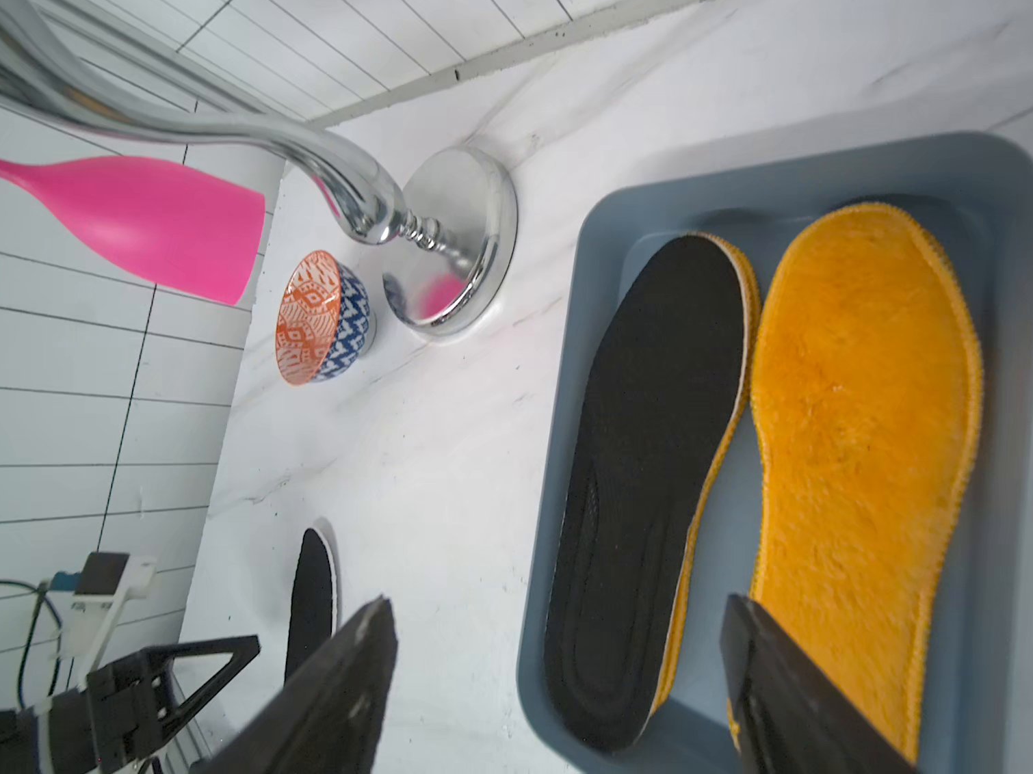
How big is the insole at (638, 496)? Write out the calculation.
Physical size ≈ 24.5 cm
Edge pixels: (577, 737), (705, 236)
Apparent size = √((705 - 577)² + (737 - 236)²) = 517 px
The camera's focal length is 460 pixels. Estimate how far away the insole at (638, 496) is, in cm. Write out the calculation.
Depth = focal length × physical size / apparent size = 460 × 24.5 / 517 = 21.8 cm
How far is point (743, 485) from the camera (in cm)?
23.2
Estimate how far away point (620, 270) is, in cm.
28.4
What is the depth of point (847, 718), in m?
0.07
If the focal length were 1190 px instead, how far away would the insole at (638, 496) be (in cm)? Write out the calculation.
Depth = focal length × physical size / apparent size = 1190 × 24.5 / 517 = 56.4 cm
